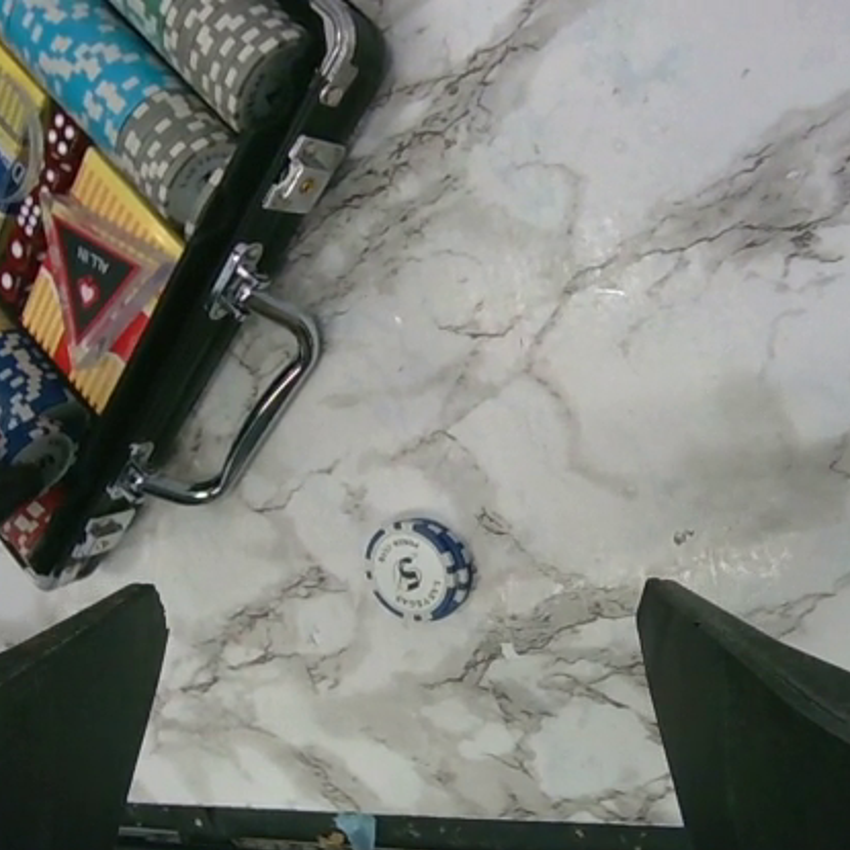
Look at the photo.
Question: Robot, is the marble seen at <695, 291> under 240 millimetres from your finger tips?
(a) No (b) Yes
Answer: b

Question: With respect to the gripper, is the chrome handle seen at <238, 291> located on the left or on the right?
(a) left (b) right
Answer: a

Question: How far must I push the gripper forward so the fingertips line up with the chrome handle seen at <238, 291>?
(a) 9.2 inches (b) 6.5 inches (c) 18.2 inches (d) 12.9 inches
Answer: b

